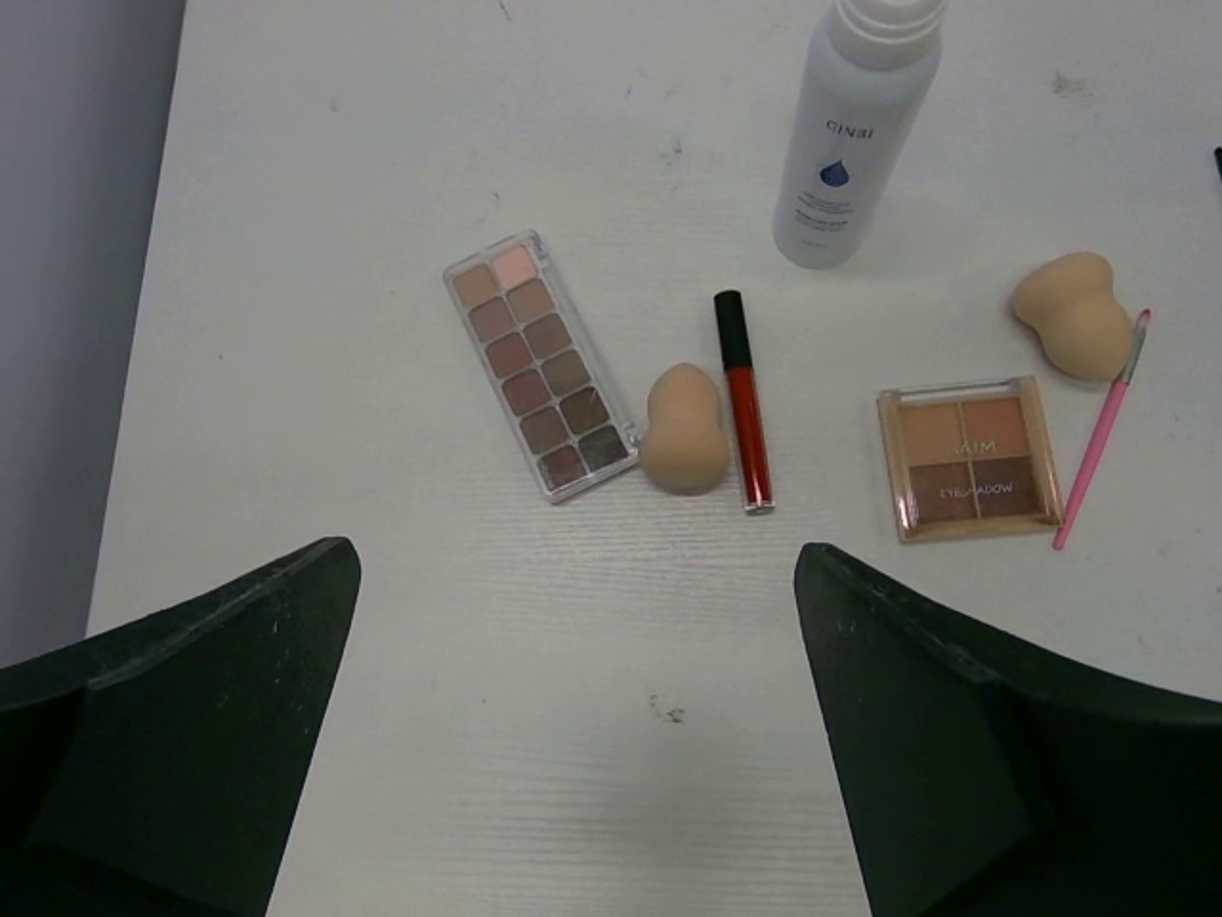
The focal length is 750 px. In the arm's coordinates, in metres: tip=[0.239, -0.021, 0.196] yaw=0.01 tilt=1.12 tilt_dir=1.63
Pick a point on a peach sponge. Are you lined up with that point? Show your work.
Peach sponge: at (682, 430)
Going straight down, the gripper lands at: (634, 608)
Gap right in the picture: about 0.023 m
Gap up in the picture: about 0.071 m
Picture right, in the arm's axes = (cos(yaw), sin(yaw)) = (cos(0.01), sin(0.01)) = (1.000, 0.010)
Picture up, in the arm's axes = (-sin(yaw), cos(yaw)) = (-0.010, 1.000)
Move = gap right * picture right + gap up * picture up = 0.023 * (1.000, 0.010) + 0.071 * (-0.010, 1.000) = (0.022, 0.071) m
Goal = tip + move = (0.239, -0.021) + (0.022, 0.071) = (0.261, 0.050) m
Distance to move = sqrt(0.022^2 + 0.071^2) = 0.074 m
Lined up (within 0.02 m)? 0.074 >= 0.02, so no
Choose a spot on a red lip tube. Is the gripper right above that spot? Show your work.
Red lip tube: at (743, 398)
Going straight down, the gripper lands at: (634, 608)
Gap right in the picture: about 0.050 m
Gap up in the picture: about 0.092 m
Picture right, in the arm's axes = (cos(yaw), sin(yaw)) = (cos(0.01), sin(0.01)) = (1.000, 0.010)
Picture up, in the arm's axes = (-sin(yaw), cos(yaw)) = (-0.010, 1.000)
Move = gap right * picture right + gap up * picture up = 0.050 * (1.000, 0.010) + 0.092 * (-0.010, 1.000) = (0.049, 0.092) m
Goal = tip + move = (0.239, -0.021) + (0.049, 0.092) = (0.288, 0.071) m
Distance to move = sqrt(0.049^2 + 0.092^2) = 0.104 m
Lined up (within 0.02 m)? 0.104 >= 0.02, so no
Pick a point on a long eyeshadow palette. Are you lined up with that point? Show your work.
Long eyeshadow palette: at (541, 363)
Going straight down, the gripper lands at: (634, 608)
Gap right in the picture: about -0.044 m
Gap up in the picture: about 0.113 m
Picture right, in the arm's axes = (cos(yaw), sin(yaw)) = (cos(0.01), sin(0.01)) = (1.000, 0.010)
Picture up, in the arm's axes = (-sin(yaw), cos(yaw)) = (-0.010, 1.000)
Move = gap right * picture right + gap up * picture up = -0.044 * (1.000, 0.010) + 0.113 * (-0.010, 1.000) = (-0.045, 0.113) m
Goal = tip + move = (0.239, -0.021) + (-0.045, 0.113) = (0.194, 0.092) m
Distance to move = sqrt((-0.045)^2 + 0.113^2) = 0.122 m
Lined up (within 0.02 m)? 0.122 >= 0.02, so no
